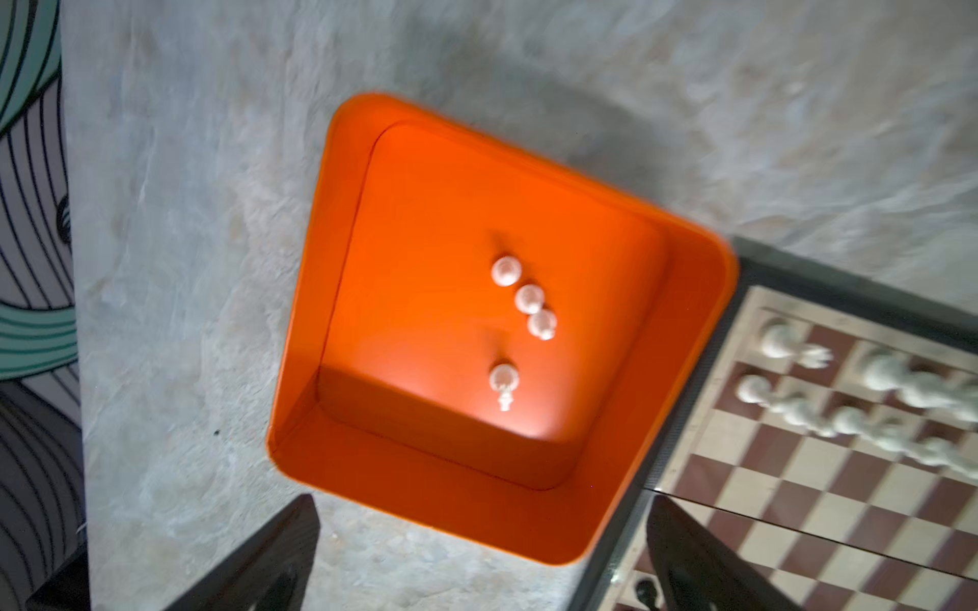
The separation between the fingertips and the orange tray @ [392, 429] measures 0.156 meters.
